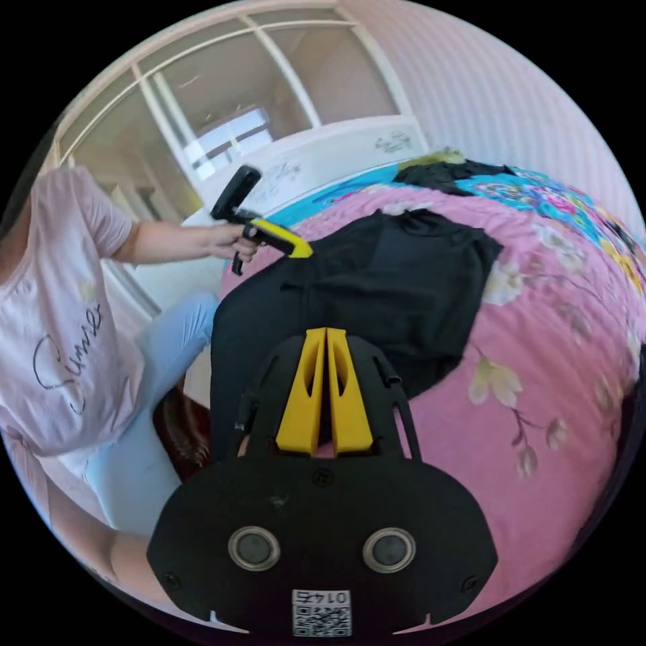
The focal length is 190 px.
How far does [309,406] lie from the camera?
0.071m

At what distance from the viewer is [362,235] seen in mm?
378

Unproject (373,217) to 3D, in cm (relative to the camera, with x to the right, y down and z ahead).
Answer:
(12.4, -27.0, 40.4)

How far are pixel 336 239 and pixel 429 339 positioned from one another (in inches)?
13.04

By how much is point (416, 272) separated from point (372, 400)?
23.6cm

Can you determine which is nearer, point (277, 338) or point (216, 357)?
point (277, 338)

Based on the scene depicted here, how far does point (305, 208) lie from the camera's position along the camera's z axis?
0.902 metres

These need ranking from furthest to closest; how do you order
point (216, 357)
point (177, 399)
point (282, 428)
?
point (177, 399) > point (216, 357) > point (282, 428)

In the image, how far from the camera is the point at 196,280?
4.073 ft

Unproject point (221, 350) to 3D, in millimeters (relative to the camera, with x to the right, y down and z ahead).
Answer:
(-188, 40, 327)

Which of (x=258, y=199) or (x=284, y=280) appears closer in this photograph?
(x=284, y=280)

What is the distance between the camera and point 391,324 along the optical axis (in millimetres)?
204

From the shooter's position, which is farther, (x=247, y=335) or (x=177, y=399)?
(x=177, y=399)

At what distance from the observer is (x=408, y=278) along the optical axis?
0.797 ft

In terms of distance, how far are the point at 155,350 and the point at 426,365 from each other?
60.0cm

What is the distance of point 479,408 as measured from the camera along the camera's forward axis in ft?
0.367

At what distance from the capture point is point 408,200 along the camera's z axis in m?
0.444

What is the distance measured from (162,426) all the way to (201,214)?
1.275m

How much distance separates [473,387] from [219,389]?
1.073 feet

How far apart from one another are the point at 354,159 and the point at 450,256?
1313mm

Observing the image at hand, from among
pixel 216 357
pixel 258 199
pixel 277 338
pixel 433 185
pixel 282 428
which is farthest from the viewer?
pixel 258 199

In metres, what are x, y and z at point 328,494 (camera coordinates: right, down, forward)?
(0.002, 0.044, 0.039)

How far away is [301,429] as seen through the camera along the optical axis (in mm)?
62
